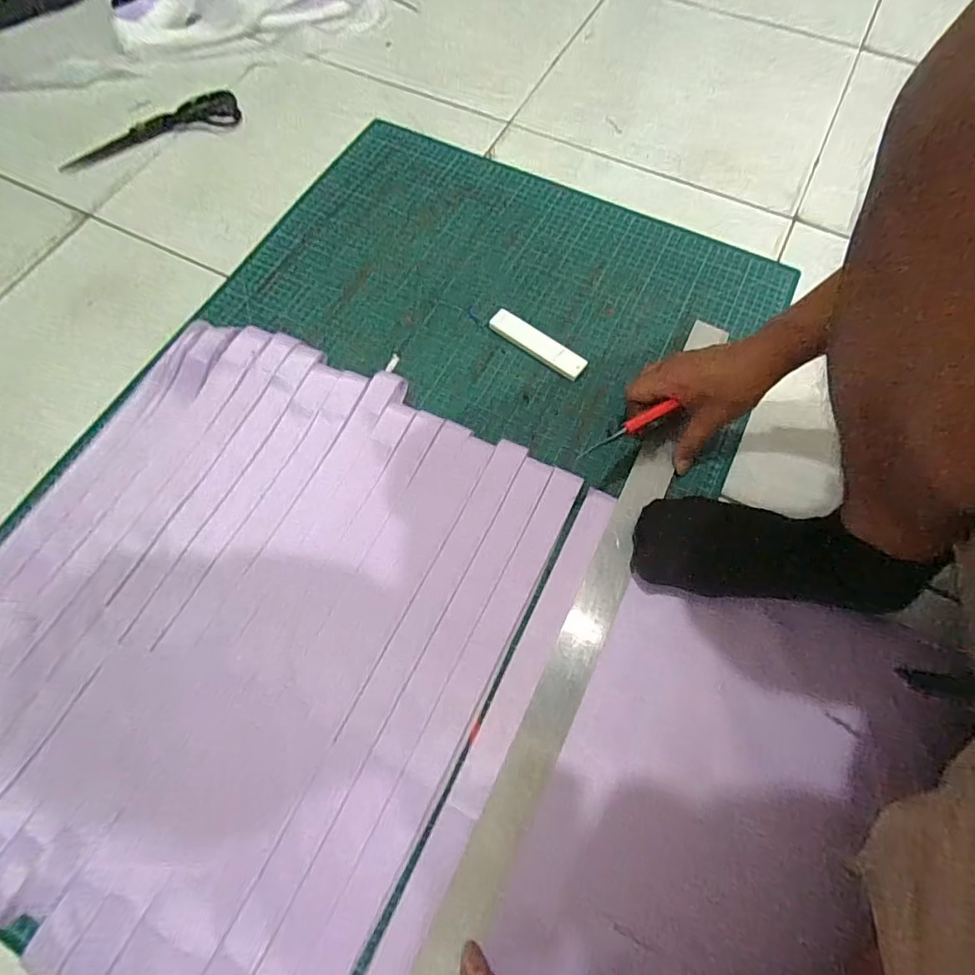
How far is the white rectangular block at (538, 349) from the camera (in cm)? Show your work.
Edge pixels: (492, 316), (582, 372)
Physical size across the line of sight ≈ 11.7 cm
Apparent size = sqrt((582 - 492)^2 + (372 - 316)^2) = 106 px
Focal length ≈ 500 px
Depth = focal length * physical size / apparent size = 500 * 11.7 / 106 = 55.2 cm
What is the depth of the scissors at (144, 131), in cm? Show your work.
Edge pixels: (61, 166), (242, 116)
Physical size across the line of sight ≈ 25.3 cm
Apparent size = sqrt((242 - 61)^2 + (166 - 116)^2) = 188 px
Depth = focal length * physical size / apparent size = 500 * 25.3 / 188 = 67.3 cm
